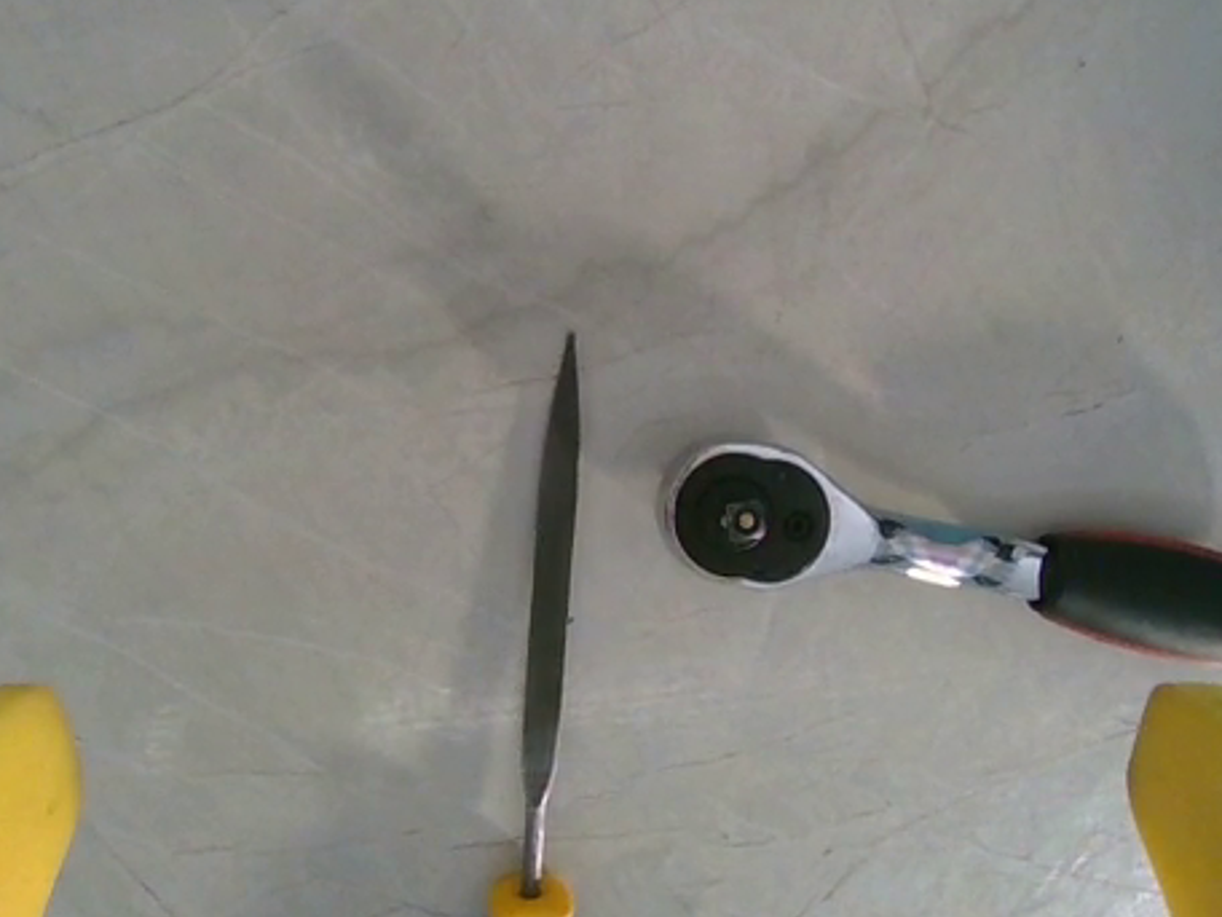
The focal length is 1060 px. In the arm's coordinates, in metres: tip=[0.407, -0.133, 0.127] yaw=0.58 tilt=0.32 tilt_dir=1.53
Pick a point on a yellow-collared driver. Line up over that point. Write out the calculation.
Yellow-collared driver: at (553, 583)
Going straight down, the gripper lands at: (490, 432)
Error right in the picture ≈ 0.011 m
Error up in the picture ≈ -0.030 m
Picture right, in the arm's axes = (cos(yaw), sin(yaw)) = (cos(0.58), sin(0.58)) = (0.836, 0.548)
Picture up, in the arm's axes = (-sin(yaw), cos(yaw)) = (-0.548, 0.836)
Move = error right × picture right + error up × picture up = 0.011 × (0.836, 0.548) + (-0.030) × (-0.548, 0.836) = (0.026, -0.019) m
New position = tip + move = (0.407, -0.133) + (0.026, -0.019) = (0.433, -0.152) m
Length of the move = √(0.026² + (-0.019)²) = 0.032 m
Lined up before the move (within 0.02 m)? 0.032 ≥ 0.02, so no
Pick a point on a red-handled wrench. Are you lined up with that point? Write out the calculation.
Red-handled wrench: at (974, 564)
Going straight down, the gripper lands at: (490, 432)
Error right in the picture ≈ 0.098 m
Error up in the picture ≈ -0.033 m
Picture right, in the arm's axes = (cos(yaw), sin(yaw)) = (cos(0.58), sin(0.58)) = (0.836, 0.548)
Picture up, in the arm's axes = (-sin(yaw), cos(yaw)) = (-0.548, 0.836)
Move = error right × picture right + error up × picture up = 0.098 × (0.836, 0.548) + (-0.033) × (-0.548, 0.836) = (0.100, 0.026) m
New position = tip + move = (0.407, -0.133) + (0.100, 0.026) = (0.507, -0.107) m
Length of the move = √(0.100² + 0.026²) = 0.103 m
Lined up (within 0.02 m)? 0.103 ≥ 0.02, so no
